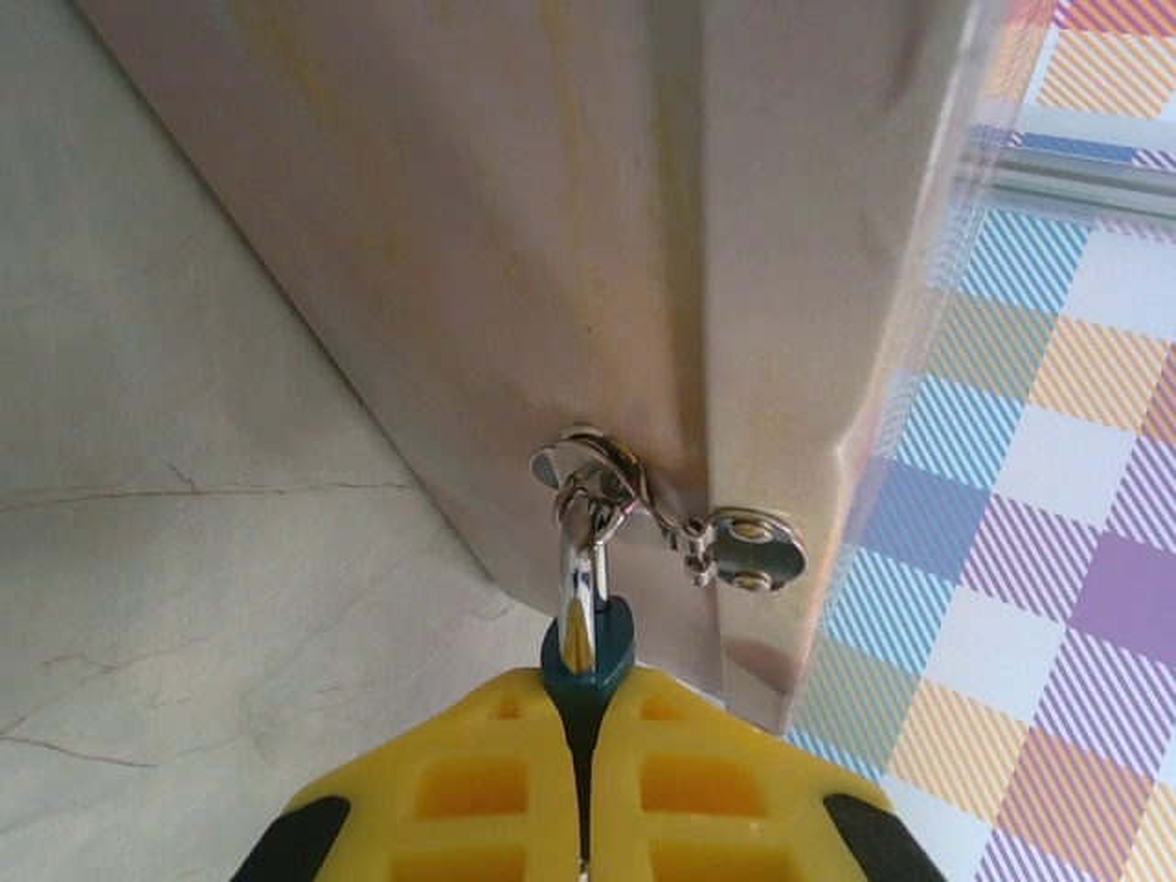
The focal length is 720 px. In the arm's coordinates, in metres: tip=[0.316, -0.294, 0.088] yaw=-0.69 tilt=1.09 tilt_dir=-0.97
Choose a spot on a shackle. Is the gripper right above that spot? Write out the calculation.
Shackle: at (577, 552)
Going straight down, the gripper lands at: (221, 534)
Gap right in the picture ≈ 0.007 m
Gap up in the picture ≈ 0.023 m (measured parallel to the ground, though from here the point appears below the landing spot)
Picture right, in the arm's axes = (cos(yaw), sin(yaw)) = (cos(-0.69), sin(-0.69)) = (0.771, -0.637)
Picture up, in the arm's axes = (-sin(yaw), cos(yaw)) = (0.637, 0.771)
Move = gap right × picture right + gap up × picture up = 0.007 × (0.771, -0.637) + 0.023 × (0.637, 0.771) = (0.020, 0.013) m
Goal = tip + move = (0.316, -0.294) + (0.020, 0.013) = (0.336, -0.281) m
Distance to move = √(0.020² + 0.013²) = 0.024 m
Lined up (within 0.02 m)? 0.024 ≥ 0.02, so no
